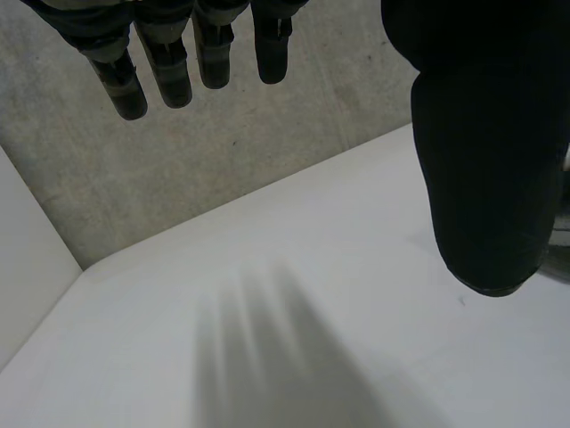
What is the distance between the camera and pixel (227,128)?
656 mm.
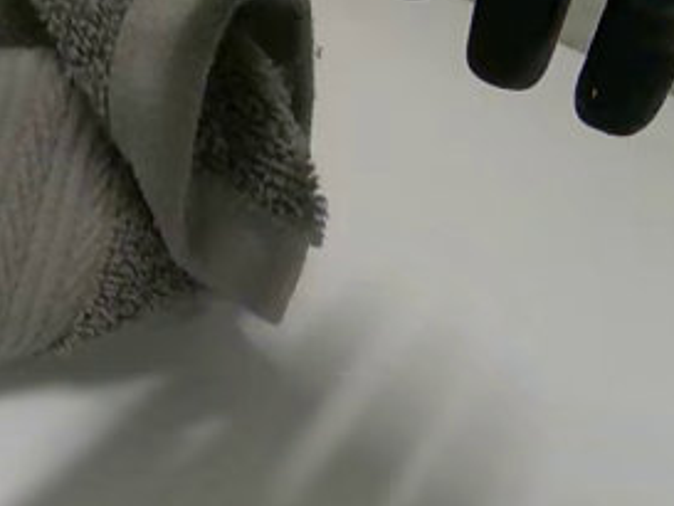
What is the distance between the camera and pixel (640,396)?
310 mm.
